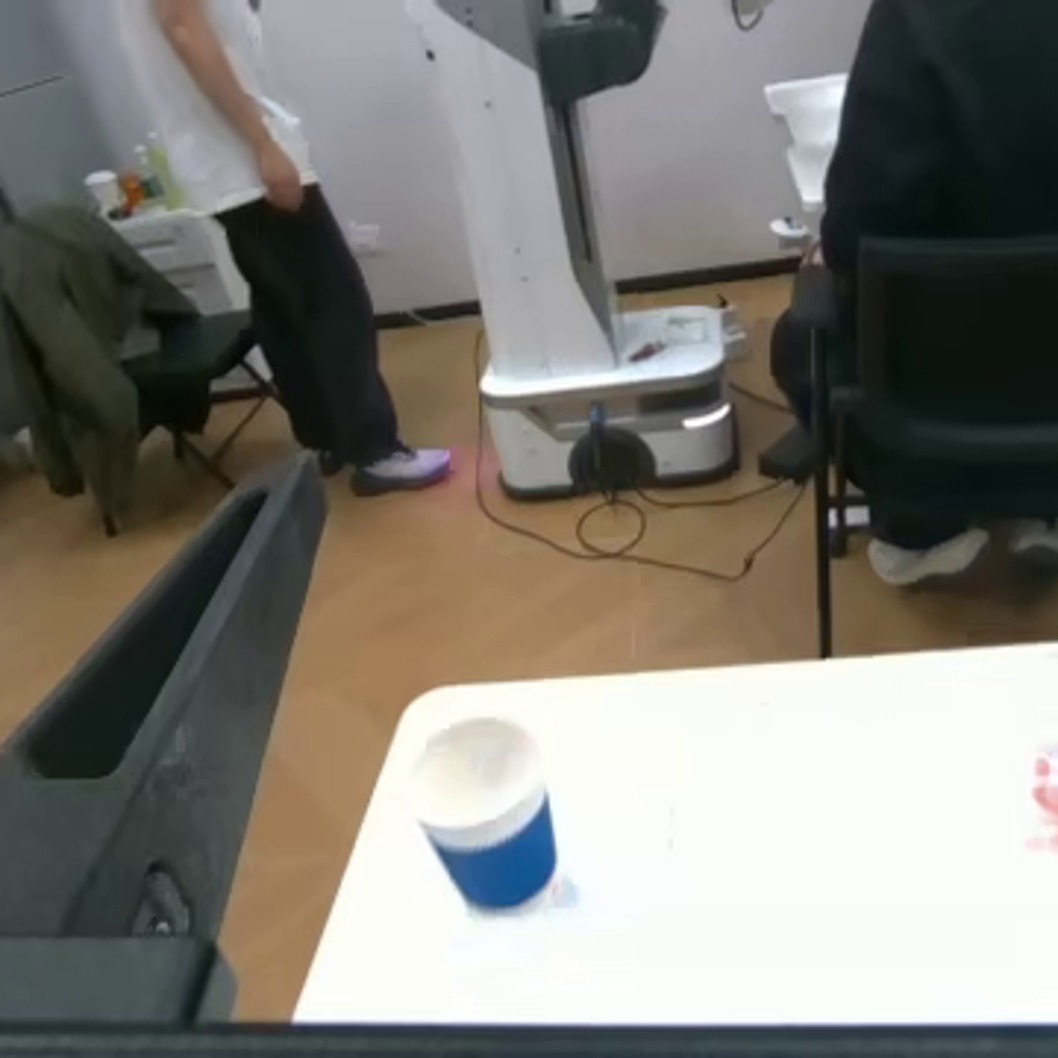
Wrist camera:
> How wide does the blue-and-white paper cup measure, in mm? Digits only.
63
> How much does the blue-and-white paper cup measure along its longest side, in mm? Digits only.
100
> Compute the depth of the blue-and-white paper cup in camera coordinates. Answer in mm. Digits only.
475
